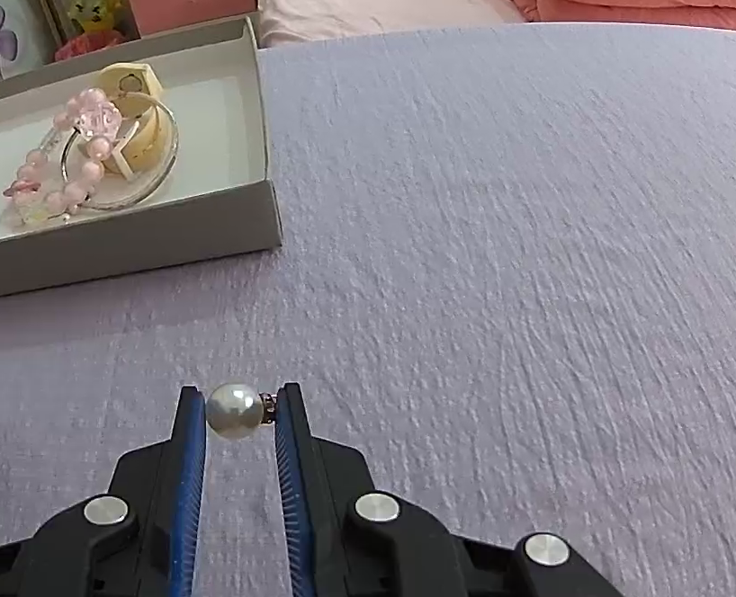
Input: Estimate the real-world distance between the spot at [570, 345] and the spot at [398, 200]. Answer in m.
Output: 0.103 m
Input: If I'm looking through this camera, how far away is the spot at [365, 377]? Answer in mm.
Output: 191 mm
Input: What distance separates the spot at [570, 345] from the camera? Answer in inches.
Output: 7.7 in
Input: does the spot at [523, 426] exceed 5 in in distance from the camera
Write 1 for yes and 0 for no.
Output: 1
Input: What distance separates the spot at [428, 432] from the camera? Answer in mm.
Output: 176 mm
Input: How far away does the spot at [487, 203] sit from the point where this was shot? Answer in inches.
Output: 9.7 in
